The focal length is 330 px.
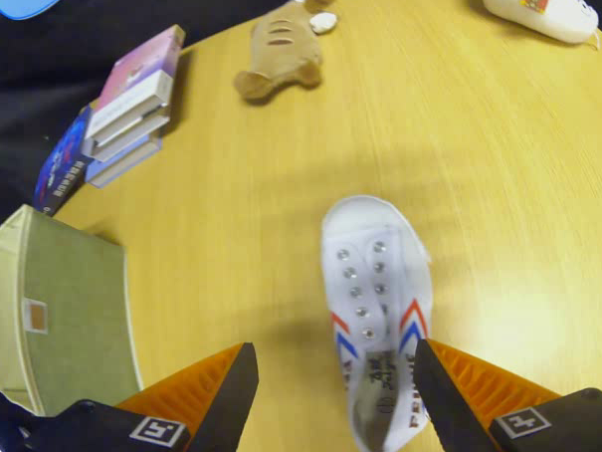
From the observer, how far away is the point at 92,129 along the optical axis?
43.2cm

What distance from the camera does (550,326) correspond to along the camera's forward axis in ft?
0.65

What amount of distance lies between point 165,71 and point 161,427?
1.703ft

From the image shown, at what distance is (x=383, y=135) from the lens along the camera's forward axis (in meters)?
0.33

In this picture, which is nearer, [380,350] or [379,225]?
[380,350]

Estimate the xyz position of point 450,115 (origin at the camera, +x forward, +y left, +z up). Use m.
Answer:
(0.300, -0.155, 0.133)

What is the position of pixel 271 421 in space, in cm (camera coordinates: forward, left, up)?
(27.8, 3.7, -22.9)

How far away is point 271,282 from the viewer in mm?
325

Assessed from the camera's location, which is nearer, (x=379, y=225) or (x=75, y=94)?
(x=379, y=225)

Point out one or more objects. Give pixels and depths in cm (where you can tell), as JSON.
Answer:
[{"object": "green fabric storage box", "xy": [63, 315]}, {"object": "brown plush toy", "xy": [284, 47], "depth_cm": 36.9}, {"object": "white canvas shoe", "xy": [375, 296], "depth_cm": 21.6}, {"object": "wooden table", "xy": [565, 176], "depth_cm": 22.8}]

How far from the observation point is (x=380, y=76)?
14.05 inches

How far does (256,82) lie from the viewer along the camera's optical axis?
0.38 meters

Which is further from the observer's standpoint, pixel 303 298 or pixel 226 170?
pixel 226 170

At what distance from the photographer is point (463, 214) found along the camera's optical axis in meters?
0.26

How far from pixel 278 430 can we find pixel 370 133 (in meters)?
0.37

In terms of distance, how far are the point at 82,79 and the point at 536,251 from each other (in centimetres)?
110.7

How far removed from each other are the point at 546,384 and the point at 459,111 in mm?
320

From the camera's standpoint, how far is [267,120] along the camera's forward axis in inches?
15.91
